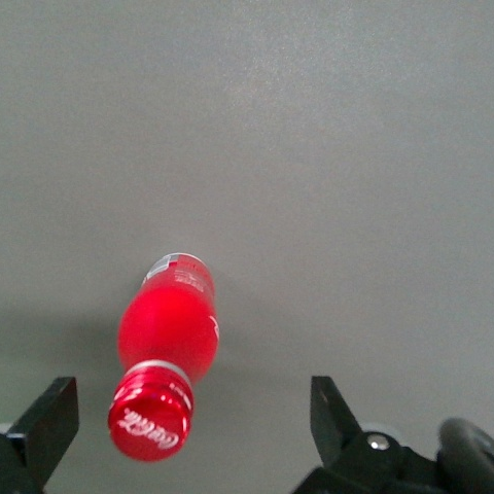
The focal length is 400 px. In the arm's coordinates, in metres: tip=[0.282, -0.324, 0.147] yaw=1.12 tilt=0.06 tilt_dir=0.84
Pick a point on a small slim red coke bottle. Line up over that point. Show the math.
Small slim red coke bottle: at (170, 328)
Going straight down, the gripper lands at: (189, 383)
Offset right in the picture ~ -0.008 m
Offset up in the picture ~ 0.021 m
Picture right, in the arm's axes = (cos(yaw), sin(yaw)) = (cos(1.12), sin(1.12)) = (0.436, 0.900)
Picture up, in the arm's axes = (-sin(yaw), cos(yaw)) = (-0.900, 0.436)
Move = offset right * picture right + offset up * picture up = -0.008 * (0.436, 0.900) + 0.021 * (-0.900, 0.436) = (-0.022, 0.002) m
New position = tip + move = (0.282, -0.324) + (-0.022, 0.002) = (0.260, -0.322) m
Length of the move = sqrt((-0.022)**2 + 0.002**2) = 0.022 m
Lined up to begin with (within 0.02 m)? 0.022 >= 0.02, so no
